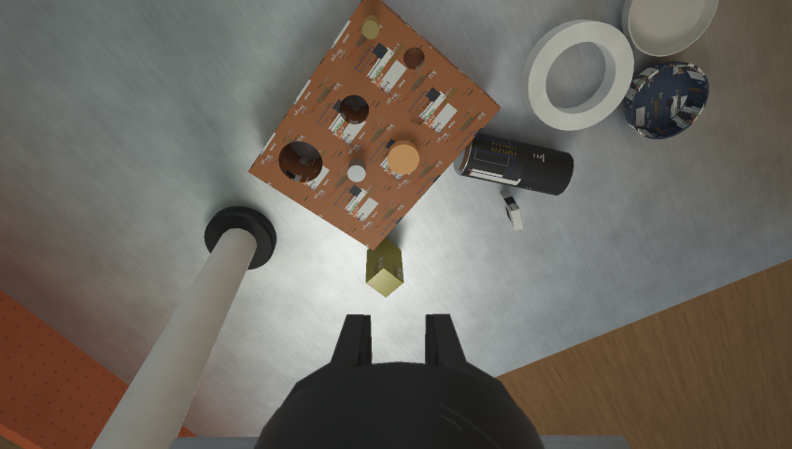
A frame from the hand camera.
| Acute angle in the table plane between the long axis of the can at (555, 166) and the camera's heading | 73° |
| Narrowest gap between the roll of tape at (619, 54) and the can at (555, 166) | 1 inch |
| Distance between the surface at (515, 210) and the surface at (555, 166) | 3 inches |
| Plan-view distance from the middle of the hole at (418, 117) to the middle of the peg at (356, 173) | 3 inches |
